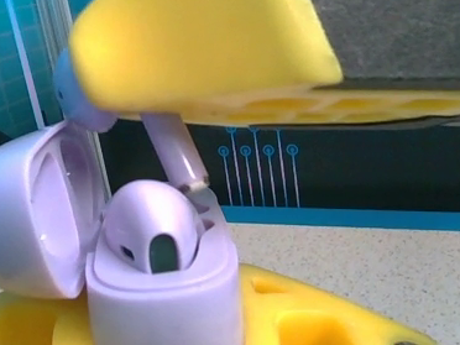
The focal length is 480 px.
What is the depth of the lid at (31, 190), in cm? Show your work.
Real size ~ 2.7 cm
Opposite edges: (14, 292), (42, 130)
Apparent size = sqrt((42 - 14)**2 + (292 - 130)**2) = 164 px
Distance from the camera = focal length * real size / apparent size = 480 * 2.7 / 164 = 7.9 cm
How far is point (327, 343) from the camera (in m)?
0.079
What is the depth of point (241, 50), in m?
0.062
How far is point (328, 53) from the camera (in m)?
0.057
